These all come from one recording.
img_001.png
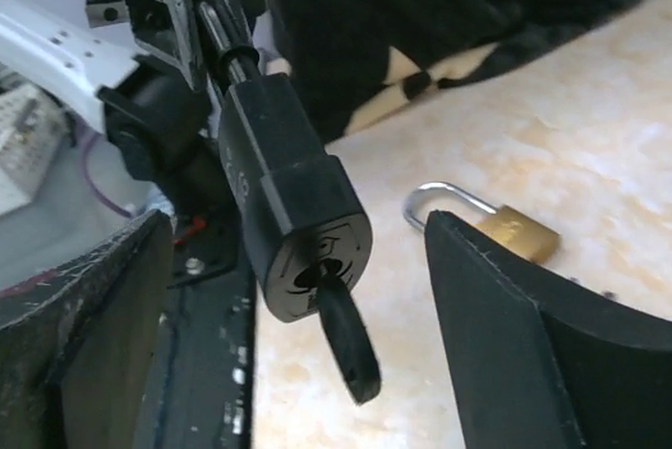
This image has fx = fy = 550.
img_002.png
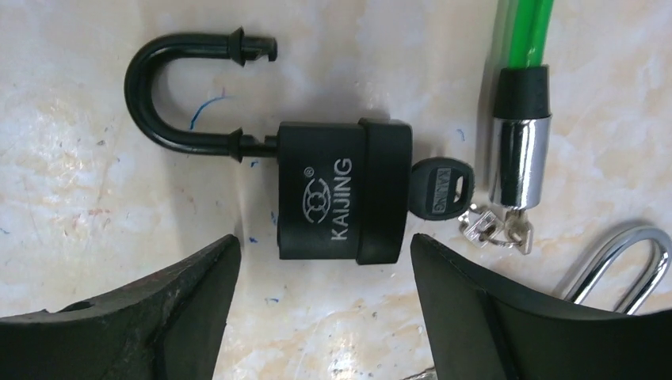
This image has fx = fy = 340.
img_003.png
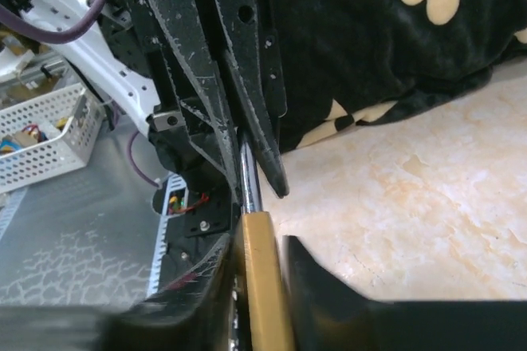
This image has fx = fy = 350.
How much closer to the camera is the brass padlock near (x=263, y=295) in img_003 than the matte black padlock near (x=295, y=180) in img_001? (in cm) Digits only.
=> 3.0
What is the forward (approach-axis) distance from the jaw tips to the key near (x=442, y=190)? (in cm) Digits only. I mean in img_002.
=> 0.8
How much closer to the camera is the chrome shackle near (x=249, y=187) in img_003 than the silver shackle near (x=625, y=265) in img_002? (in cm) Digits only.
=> 6.6
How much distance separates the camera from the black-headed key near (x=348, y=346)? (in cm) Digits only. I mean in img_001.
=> 12.1
